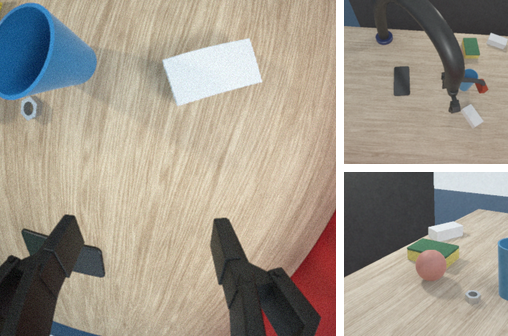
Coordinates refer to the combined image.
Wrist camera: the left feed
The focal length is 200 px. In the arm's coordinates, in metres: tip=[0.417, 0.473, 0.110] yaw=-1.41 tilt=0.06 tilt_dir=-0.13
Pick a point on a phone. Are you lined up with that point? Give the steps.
Phone: pixel (85, 259)
Where the gripper would land: (154, 164)
Gap right in the picture: about -0.120 m
Gap up in the picture: about -0.159 m
Picture right, in the arm's axes = (cos(yaw), sin(yaw)) = (cos(-1.41), sin(-1.41)) = (0.160, -0.987)
Picture up, in the arm's axes = (-sin(yaw), cos(yaw)) = (0.987, 0.160)
Move = gap right * picture right + gap up * picture up = -0.120 * (0.160, -0.987) + (-0.159) * (0.987, 0.160) = (-0.176, 0.093) m
Target = tip + move = (0.417, 0.473) + (-0.176, 0.093) = (0.241, 0.566) m
Distance to move = sqrt((-0.176)^2 + 0.093^2) = 0.199 m
Lined up (within 0.02 m)? 0.199 >= 0.02, so no
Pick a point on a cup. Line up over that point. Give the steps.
Cup: pixel (29, 53)
Where the gripper would land: (154, 164)
Gap right in the picture: about -0.110 m
Gap up in the picture: about 0.127 m
Picture right, in the arm's axes = (cos(yaw), sin(yaw)) = (cos(-1.41), sin(-1.41)) = (0.160, -0.987)
Picture up, in the arm's axes = (-sin(yaw), cos(yaw)) = (0.987, 0.160)
Move = gap right * picture right + gap up * picture up = -0.110 * (0.160, -0.987) + 0.127 * (0.987, 0.160) = (0.108, 0.129) m
Target = tip + move = (0.417, 0.473) + (0.108, 0.129) = (0.525, 0.602) m
Distance to move = sqrt(0.108^2 + 0.129^2) = 0.168 m
Already lined up (within 0.02 m)? 0.168 >= 0.02, so no
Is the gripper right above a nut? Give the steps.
Nut: pixel (27, 109)
Where the gripper would land: (154, 164)
Gap right in the picture: about -0.159 m
Gap up in the picture: about 0.073 m
Picture right, in the arm's axes = (cos(yaw), sin(yaw)) = (cos(-1.41), sin(-1.41)) = (0.160, -0.987)
Picture up, in the arm's axes = (-sin(yaw), cos(yaw)) = (0.987, 0.160)
Move = gap right * picture right + gap up * picture up = -0.159 * (0.160, -0.987) + 0.073 * (0.987, 0.160) = (0.047, 0.169) m
Target = tip + move = (0.417, 0.473) + (0.047, 0.169) = (0.464, 0.642) m
Distance to move = sqrt(0.047^2 + 0.169^2) = 0.175 m
Lined up (within 0.02 m)? 0.175 >= 0.02, so no
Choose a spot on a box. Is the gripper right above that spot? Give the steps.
Box: pixel (211, 70)
Where the gripper would land: (154, 164)
Gap right in the picture: about 0.056 m
Gap up in the picture: about 0.100 m
Picture right, in the arm's axes = (cos(yaw), sin(yaw)) = (cos(-1.41), sin(-1.41)) = (0.160, -0.987)
Picture up, in the arm's axes = (-sin(yaw), cos(yaw)) = (0.987, 0.160)
Move = gap right * picture right + gap up * picture up = 0.056 * (0.160, -0.987) + 0.100 * (0.987, 0.160) = (0.108, -0.039) m
Target = tip + move = (0.417, 0.473) + (0.108, -0.039) = (0.525, 0.434) m
Distance to move = sqrt(0.108^2 + (-0.039)^2) = 0.115 m
Lined up (within 0.02 m)? 0.115 >= 0.02, so no
